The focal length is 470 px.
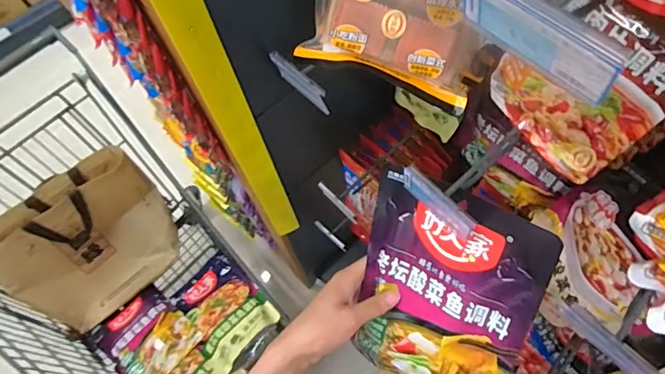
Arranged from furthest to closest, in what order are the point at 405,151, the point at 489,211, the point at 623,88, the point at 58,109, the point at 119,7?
1. the point at 58,109
2. the point at 405,151
3. the point at 119,7
4. the point at 489,211
5. the point at 623,88

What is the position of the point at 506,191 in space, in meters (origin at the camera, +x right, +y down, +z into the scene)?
(0.258, 0.006, 0.685)

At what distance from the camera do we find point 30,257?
1122mm

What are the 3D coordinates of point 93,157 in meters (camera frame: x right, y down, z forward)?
(-0.561, -0.074, 1.155)

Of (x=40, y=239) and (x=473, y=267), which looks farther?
(x=40, y=239)

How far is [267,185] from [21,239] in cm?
59.1

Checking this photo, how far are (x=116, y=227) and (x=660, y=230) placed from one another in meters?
1.208

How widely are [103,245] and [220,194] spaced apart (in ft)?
1.093

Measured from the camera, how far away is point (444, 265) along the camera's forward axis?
476mm

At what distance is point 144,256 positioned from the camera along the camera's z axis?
1323mm

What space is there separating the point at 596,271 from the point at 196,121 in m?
0.596

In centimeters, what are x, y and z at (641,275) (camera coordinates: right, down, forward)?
(26.3, 7.4, 39.3)

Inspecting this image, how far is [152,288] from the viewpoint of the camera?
130.6 centimetres

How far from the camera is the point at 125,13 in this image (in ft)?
1.792

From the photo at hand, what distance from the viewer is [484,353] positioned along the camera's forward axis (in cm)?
47.7

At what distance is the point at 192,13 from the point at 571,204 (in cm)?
49.9

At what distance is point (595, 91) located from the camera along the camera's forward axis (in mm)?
209

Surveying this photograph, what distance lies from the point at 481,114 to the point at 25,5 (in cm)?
240.8

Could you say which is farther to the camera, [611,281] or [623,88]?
[611,281]

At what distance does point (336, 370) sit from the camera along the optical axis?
65.42 inches

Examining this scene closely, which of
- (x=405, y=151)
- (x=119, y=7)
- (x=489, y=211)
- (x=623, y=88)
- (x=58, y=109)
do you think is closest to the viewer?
(x=623, y=88)

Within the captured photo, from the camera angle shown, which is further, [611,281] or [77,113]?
[77,113]

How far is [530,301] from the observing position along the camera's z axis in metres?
0.435
